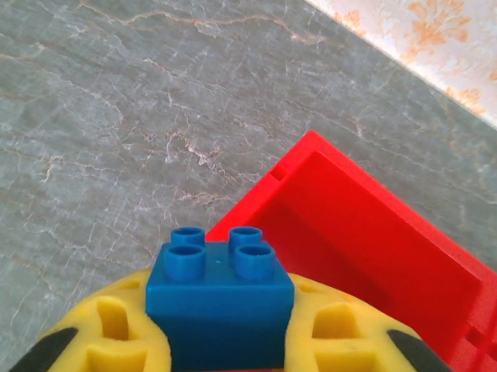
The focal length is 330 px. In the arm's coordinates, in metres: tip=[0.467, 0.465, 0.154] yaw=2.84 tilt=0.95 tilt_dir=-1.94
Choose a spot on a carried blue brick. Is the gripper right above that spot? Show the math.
Carried blue brick: at (219, 294)
Where the gripper would land: (232, 292)
Error right in the image ~ -0.005 m
Error up in the image ~ -0.004 m
Image right, in the arm's axes = (cos(yaw), sin(yaw)) = (cos(2.84), sin(2.84)) = (-0.955, 0.297)
Image up, in the arm's axes = (-sin(yaw), cos(yaw)) = (-0.297, -0.955)
Move = error right * image right + error up * image up = -0.005 * (-0.955, 0.297) + (-0.004) * (-0.297, -0.955) = (0.006, 0.002) m
Target = tip + move = (0.467, 0.465) + (0.006, 0.002) = (0.473, 0.467) m
Length of the move = sqrt(0.006**2 + 0.002**2) = 0.006 m
Lined up (within 0.02 m)? 0.006 < 0.02, so yes
